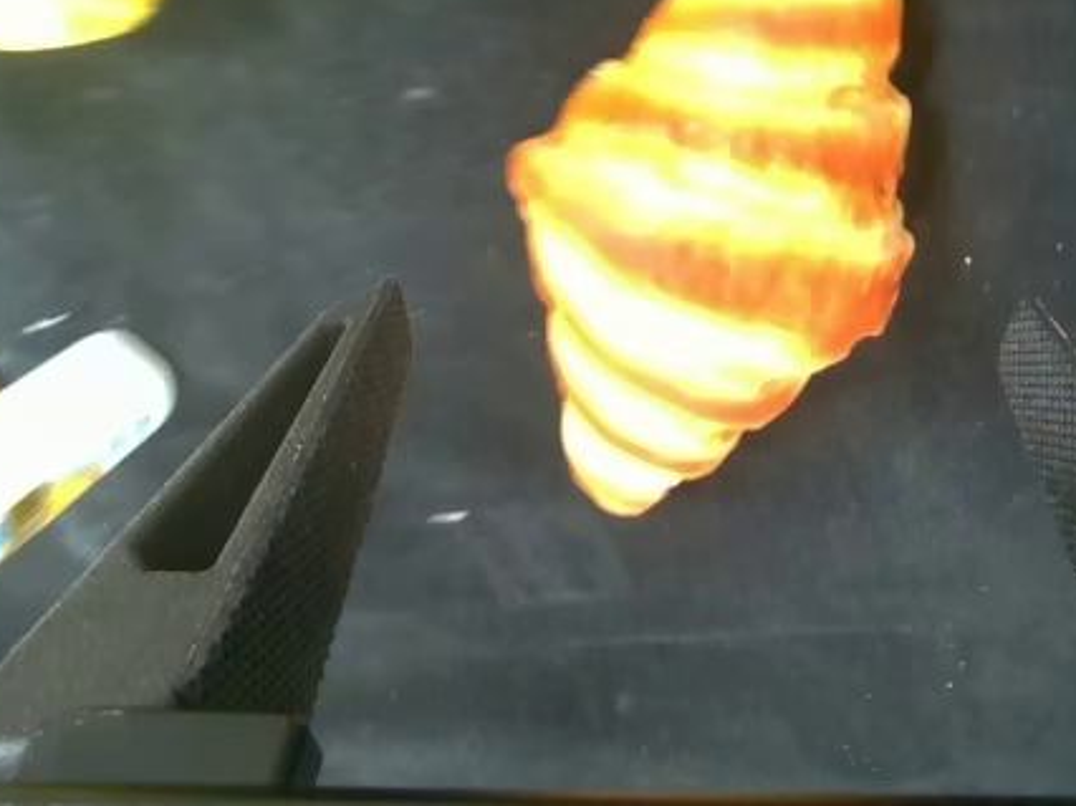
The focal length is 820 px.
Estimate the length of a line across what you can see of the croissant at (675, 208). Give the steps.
True size ≈ 7.4 cm
Edges: (524, 221), (896, 190)
Size in the image = sqrt((896 - 524)^2 + (221 - 190)^2) = 373 px
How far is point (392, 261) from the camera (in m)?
0.220
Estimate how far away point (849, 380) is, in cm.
21.0
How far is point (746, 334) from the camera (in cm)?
15.9
